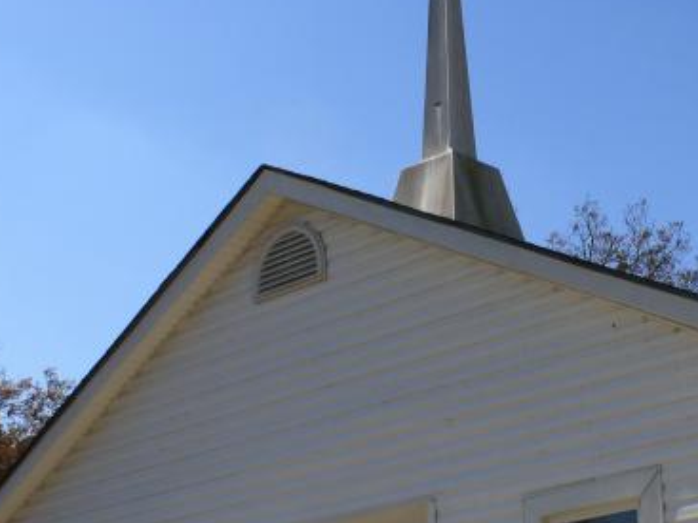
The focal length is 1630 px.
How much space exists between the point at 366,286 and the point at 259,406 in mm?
1671

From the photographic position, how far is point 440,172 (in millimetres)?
18906

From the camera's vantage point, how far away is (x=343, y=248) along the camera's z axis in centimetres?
1485

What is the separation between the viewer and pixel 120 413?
16805 millimetres

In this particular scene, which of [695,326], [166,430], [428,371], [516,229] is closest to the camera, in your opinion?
[695,326]

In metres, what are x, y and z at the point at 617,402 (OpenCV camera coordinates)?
(2.01, 1.06, 12.10)

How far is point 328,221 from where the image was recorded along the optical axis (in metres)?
15.0

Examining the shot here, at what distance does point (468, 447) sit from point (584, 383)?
1.24 meters

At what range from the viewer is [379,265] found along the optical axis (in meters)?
14.4

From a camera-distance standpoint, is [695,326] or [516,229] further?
[516,229]

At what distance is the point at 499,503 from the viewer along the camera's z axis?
500 inches

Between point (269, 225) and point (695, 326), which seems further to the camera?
point (269, 225)

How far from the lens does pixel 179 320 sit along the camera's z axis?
16.3 m

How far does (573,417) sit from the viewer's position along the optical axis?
1237 cm

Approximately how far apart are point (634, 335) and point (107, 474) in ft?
22.0

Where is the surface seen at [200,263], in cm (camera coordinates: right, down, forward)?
(-142, 2, 1599)

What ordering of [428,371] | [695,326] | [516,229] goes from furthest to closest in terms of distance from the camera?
1. [516,229]
2. [428,371]
3. [695,326]

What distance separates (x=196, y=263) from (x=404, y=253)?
2.66 m

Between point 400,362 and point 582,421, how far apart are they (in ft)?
6.98

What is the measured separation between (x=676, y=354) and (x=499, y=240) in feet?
6.35

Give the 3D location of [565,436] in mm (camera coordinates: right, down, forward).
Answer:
(1660, 1343, 12371)

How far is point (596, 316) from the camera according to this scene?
1242 cm

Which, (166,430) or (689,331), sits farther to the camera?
(166,430)
